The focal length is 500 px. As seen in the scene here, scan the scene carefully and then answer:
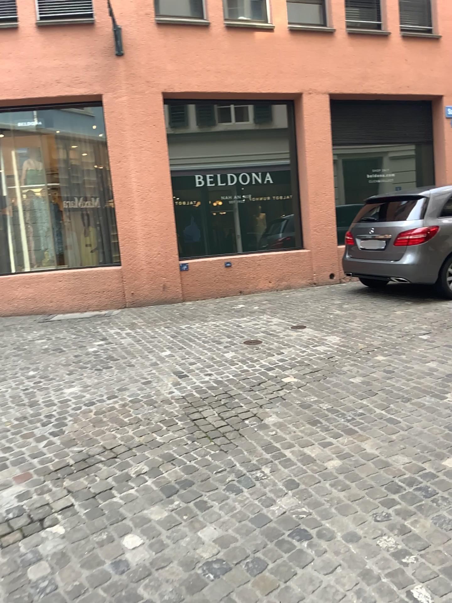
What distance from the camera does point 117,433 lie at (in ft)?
10.9

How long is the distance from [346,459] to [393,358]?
1.79 meters

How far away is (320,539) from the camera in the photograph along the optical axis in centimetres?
220

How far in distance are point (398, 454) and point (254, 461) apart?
0.81m

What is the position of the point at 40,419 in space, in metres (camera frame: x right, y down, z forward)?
(-1.33, 0.89, 3.59)

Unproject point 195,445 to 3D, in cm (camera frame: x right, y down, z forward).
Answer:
(-18, 94, 313)

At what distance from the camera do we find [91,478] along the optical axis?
2.80 meters

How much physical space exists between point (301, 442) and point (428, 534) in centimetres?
100

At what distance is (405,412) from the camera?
3.33 meters

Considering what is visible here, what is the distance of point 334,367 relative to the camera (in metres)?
4.33

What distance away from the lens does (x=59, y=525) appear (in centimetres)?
240

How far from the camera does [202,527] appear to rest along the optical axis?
7.60ft

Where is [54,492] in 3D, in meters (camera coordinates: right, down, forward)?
(-0.91, 1.06, 2.68)

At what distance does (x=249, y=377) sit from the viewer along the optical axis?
14.1 ft

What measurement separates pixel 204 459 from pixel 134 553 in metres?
0.84

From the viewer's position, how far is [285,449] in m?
3.00
